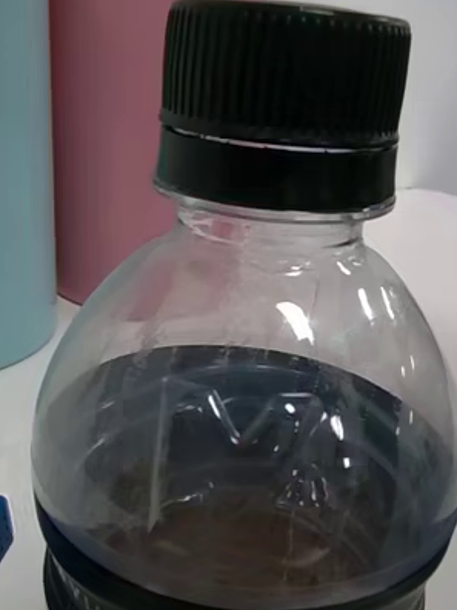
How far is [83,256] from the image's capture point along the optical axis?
0.416 meters

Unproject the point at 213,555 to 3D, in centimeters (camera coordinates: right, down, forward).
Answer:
(-0.2, 3.1, 7.3)

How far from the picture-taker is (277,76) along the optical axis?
0.073 m

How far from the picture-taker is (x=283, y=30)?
71 mm

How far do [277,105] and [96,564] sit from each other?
0.062 metres

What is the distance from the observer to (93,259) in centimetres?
41.5

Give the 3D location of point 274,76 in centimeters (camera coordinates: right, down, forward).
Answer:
(0.6, -2.7, 7.3)

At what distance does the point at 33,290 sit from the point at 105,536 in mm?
297

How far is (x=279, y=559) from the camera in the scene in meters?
0.073

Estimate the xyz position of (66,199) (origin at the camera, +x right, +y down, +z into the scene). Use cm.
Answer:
(-10.6, -6.9, 40.2)

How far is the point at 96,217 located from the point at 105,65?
93 millimetres

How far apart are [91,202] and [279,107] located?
341 mm

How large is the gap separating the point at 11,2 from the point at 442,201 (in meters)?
0.708

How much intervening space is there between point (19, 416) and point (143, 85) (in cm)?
20.5

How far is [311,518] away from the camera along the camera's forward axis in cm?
7.5

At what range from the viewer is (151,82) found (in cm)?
36.7

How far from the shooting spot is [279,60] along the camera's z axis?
72 mm

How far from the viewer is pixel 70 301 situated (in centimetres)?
43.8
